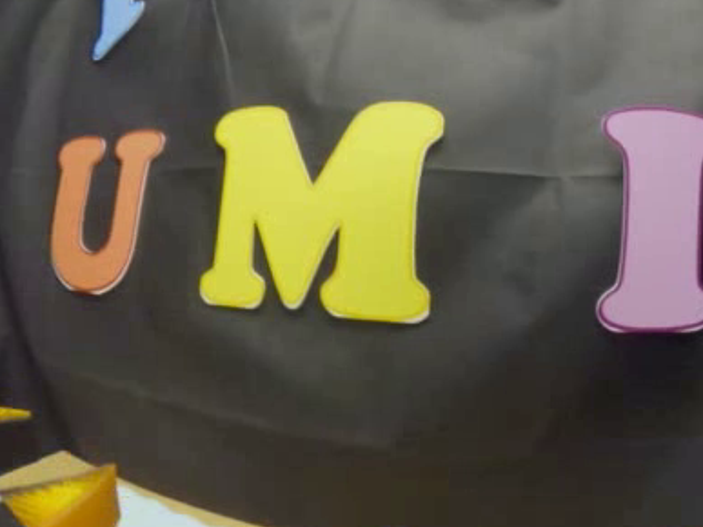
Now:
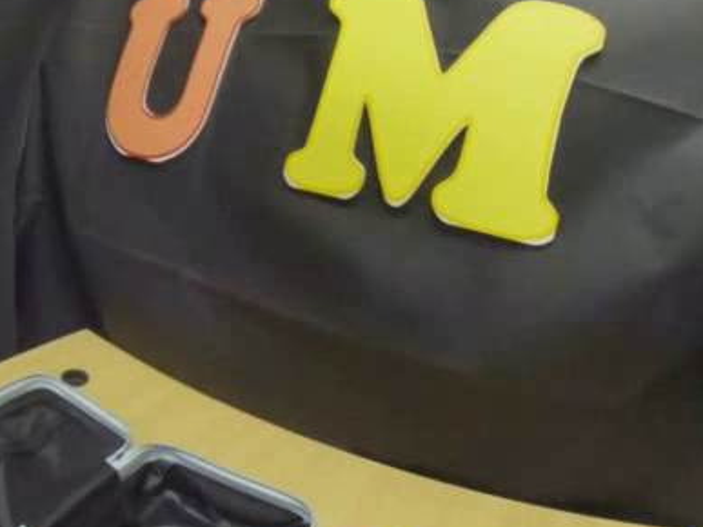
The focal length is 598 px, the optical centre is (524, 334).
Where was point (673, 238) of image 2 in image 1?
[535, 292]
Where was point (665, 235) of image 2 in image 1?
[529, 290]
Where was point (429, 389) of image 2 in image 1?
[358, 466]
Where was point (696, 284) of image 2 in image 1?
[568, 329]
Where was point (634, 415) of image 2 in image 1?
[548, 462]
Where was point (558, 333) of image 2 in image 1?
[458, 398]
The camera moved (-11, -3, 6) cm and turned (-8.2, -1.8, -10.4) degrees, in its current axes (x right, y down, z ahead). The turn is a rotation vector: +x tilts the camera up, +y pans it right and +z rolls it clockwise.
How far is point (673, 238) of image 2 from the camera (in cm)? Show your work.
Match in image 1: (535, 292)
Lens distortion: too large to triangulate
Estimated depth ≈ 68.3 cm
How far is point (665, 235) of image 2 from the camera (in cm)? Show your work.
Match in image 1: (529, 290)
Lens distortion: too large to triangulate
Estimated depth ≈ 68.3 cm
